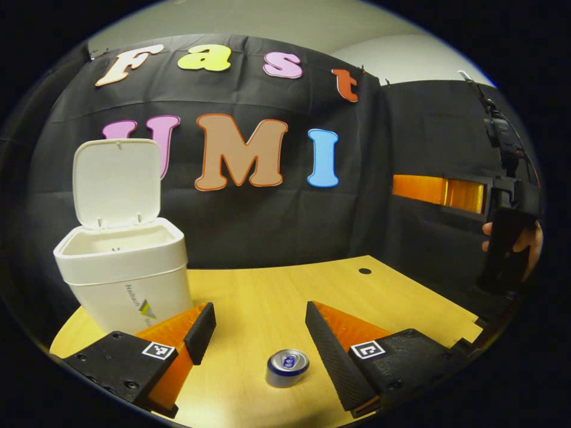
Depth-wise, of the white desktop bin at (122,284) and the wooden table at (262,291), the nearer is the white desktop bin.
